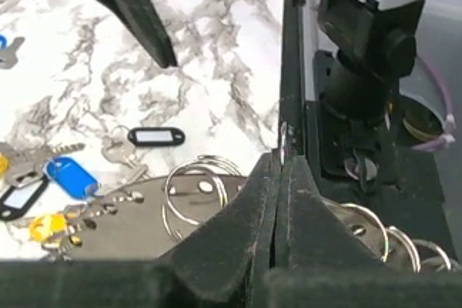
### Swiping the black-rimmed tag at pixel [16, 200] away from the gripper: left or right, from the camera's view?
left

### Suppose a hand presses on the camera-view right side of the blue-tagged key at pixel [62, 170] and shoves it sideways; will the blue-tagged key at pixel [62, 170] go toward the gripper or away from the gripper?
away from the gripper

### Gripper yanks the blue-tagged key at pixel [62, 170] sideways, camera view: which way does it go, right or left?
right

